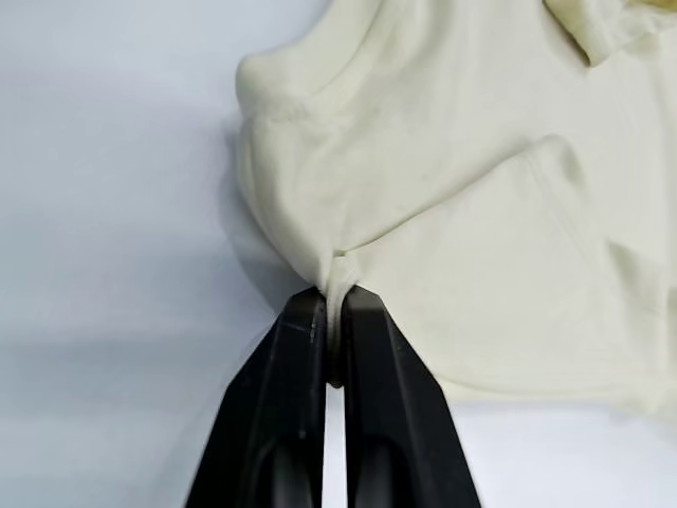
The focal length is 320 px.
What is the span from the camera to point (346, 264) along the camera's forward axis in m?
0.095

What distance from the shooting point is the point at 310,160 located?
0.318 ft

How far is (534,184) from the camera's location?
135 millimetres

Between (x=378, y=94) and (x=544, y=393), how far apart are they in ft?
0.437

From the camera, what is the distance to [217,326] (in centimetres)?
9.3

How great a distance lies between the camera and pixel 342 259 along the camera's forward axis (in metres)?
0.095

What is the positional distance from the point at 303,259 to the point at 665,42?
0.899 ft

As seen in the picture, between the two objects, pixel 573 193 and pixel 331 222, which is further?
pixel 573 193

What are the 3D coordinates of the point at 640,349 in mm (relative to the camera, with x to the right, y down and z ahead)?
(142, 36, 150)

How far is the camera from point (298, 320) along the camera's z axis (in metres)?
0.072

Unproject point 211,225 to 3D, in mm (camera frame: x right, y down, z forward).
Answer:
(-38, -14, 95)

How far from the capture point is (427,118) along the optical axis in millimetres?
122

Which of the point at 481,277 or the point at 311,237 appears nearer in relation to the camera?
the point at 311,237

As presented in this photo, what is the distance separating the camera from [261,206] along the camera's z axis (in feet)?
0.304

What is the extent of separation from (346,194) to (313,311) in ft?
0.146

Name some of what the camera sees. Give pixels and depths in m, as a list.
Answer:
- T-shirt (464, 200): 0.120 m

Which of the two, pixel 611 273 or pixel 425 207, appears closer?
pixel 425 207

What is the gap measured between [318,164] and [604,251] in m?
0.139
